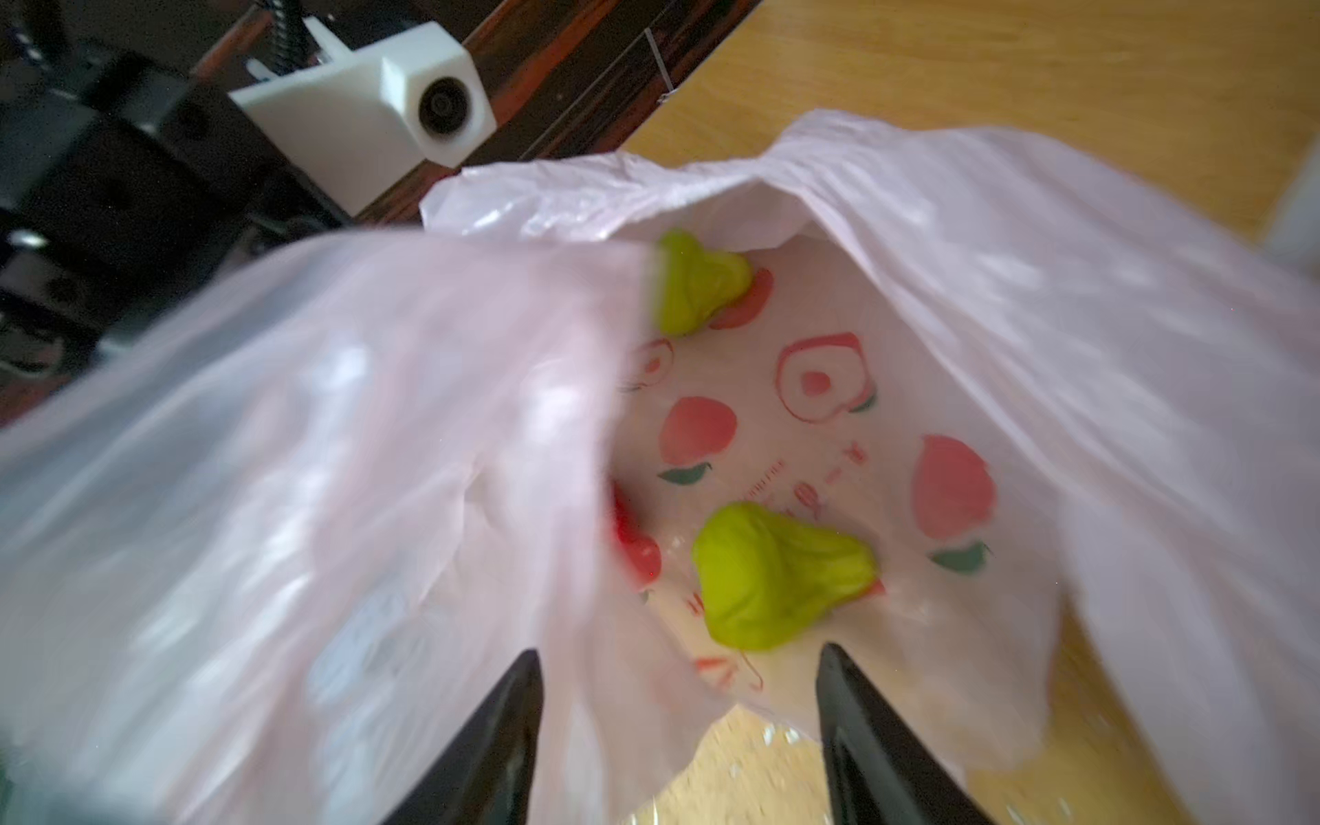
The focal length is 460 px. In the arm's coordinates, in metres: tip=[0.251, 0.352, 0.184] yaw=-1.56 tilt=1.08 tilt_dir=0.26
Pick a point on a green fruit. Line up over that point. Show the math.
Green fruit: pixel (779, 578)
Going straight down, the gripper lands at: (821, 695)
Offset right in the picture ≈ -0.005 m
Offset up in the picture ≈ 0.044 m
Picture right, in the arm's axes = (cos(yaw), sin(yaw)) = (cos(-1.56), sin(-1.56)) = (0.011, -1.000)
Picture up, in the arm's axes = (-sin(yaw), cos(yaw)) = (1.000, 0.011)
Move = offset right · picture right + offset up · picture up = -0.005 · (0.011, -1.000) + 0.044 · (1.000, 0.011) = (0.044, 0.005) m
Goal = tip + move = (0.251, 0.352) + (0.044, 0.005) = (0.295, 0.357) m
Length of the move = √(0.044² + 0.005²) = 0.044 m
Lined up to begin with (within 0.02 m)? 0.044 ≥ 0.02, so no
